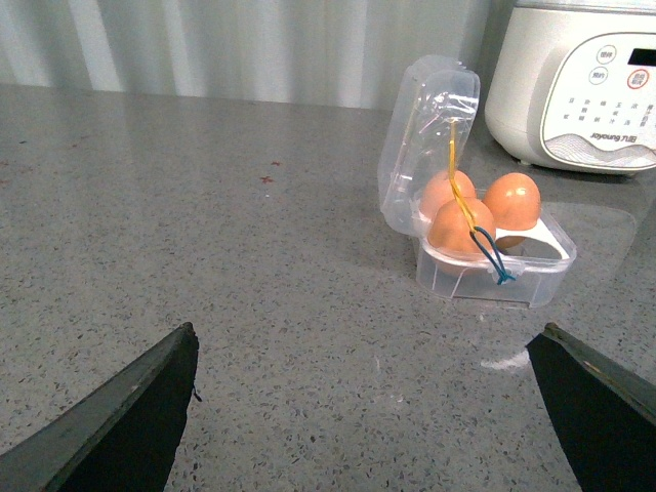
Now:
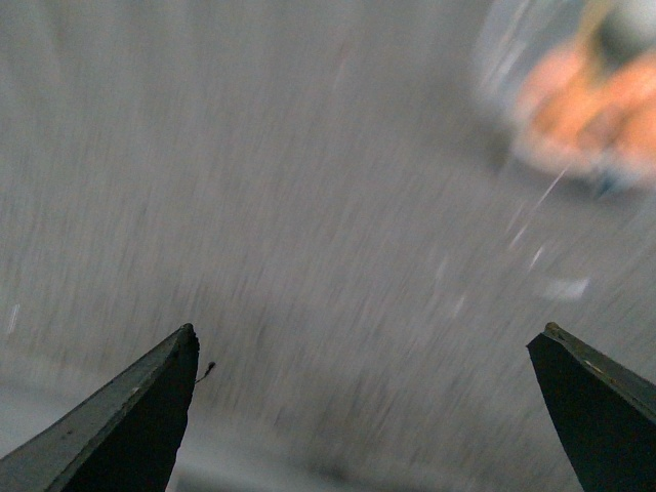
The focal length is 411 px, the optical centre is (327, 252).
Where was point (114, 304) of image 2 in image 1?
hidden
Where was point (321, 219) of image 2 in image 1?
[250, 340]
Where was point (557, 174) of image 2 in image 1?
[457, 275]
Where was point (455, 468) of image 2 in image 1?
out of view
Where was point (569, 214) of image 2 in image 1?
[475, 308]
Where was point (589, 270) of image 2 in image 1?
[499, 358]
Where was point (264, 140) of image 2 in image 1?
[194, 267]
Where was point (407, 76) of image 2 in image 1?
[325, 194]
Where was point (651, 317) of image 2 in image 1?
hidden
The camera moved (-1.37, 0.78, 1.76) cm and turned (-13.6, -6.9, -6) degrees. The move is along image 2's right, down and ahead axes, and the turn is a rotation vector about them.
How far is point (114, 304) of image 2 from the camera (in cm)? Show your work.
Same point in image 1: hidden, so can't triangulate
Depth by eye ≈ 17.6 cm
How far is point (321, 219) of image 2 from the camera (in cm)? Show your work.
Same point in image 1: (250, 340)
Lens distortion: small
With the camera's turn undone = (250, 340) rotated by (13.6, 6.9, 6) degrees = (298, 235)
Parallax in x = 298 - 321 = -23 px
Pixels from centre = 298 - 327 = -29 px
Depth = (focal length × move right - pixels from centre × move ahead) / parallax = (411 × (-1.37) - (-29) × 1.76) / (-23) = (-563.07 - (-51.04)) / (-23) = -512.03 / (-23) = 22.3 cm
